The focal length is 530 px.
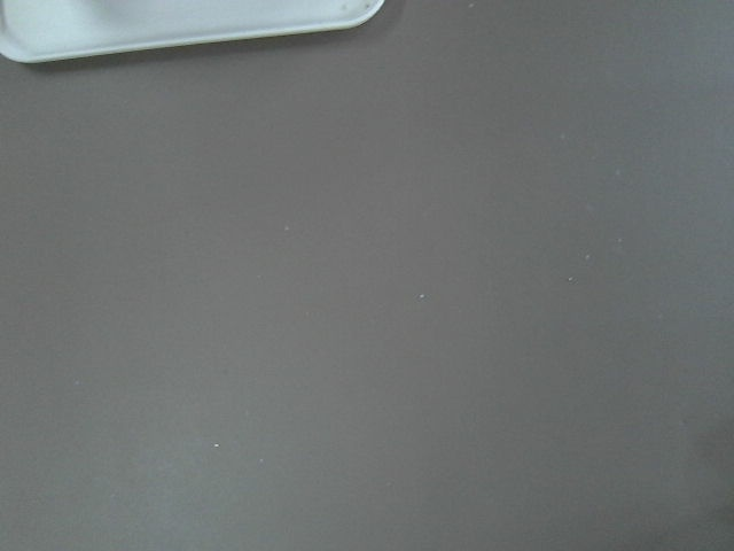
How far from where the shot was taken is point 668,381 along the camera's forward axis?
0.390 m

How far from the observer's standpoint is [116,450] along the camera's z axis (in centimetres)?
43.4

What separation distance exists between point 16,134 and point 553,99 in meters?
0.405

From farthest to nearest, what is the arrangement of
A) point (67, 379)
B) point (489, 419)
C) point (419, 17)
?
point (67, 379) > point (489, 419) > point (419, 17)

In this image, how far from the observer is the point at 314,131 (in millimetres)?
392

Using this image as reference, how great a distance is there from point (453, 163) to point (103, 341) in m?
0.305

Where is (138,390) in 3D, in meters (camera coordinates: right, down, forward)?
(-0.183, 0.090, 0.427)

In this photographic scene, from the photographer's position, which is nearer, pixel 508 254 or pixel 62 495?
pixel 508 254

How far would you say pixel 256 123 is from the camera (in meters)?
0.395

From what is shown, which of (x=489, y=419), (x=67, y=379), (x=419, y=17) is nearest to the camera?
(x=419, y=17)

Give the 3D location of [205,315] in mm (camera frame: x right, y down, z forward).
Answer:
(-126, 28, 415)

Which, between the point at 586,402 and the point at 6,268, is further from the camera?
the point at 6,268

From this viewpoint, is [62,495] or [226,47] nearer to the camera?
[226,47]

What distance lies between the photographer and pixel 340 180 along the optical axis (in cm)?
39.4

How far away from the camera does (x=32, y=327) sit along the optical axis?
0.429 meters

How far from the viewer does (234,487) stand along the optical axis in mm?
429

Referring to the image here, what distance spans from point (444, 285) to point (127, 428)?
27.9 centimetres

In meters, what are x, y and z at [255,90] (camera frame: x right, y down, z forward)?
(-0.083, -0.139, 0.393)

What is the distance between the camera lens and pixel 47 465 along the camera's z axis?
1.447 feet

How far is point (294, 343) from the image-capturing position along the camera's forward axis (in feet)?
1.348

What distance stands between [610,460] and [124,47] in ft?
1.556

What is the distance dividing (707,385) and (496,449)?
16.0 cm

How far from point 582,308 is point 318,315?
19.5 cm
